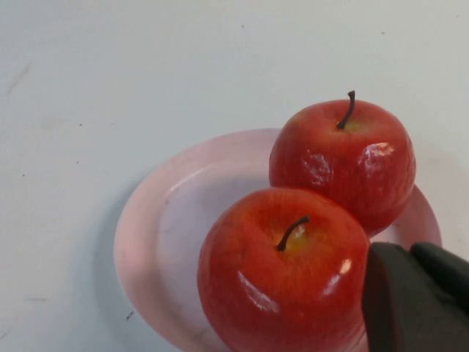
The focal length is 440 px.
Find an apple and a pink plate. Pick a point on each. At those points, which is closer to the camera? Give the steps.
Apple: pixel (346, 150), depth ~ 22.0 cm
Pink plate: pixel (170, 213), depth ~ 29.5 cm
Depths: 22.0 < 29.5
Answer: apple
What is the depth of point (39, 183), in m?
0.33
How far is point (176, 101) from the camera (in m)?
0.40
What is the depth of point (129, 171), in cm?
33.3
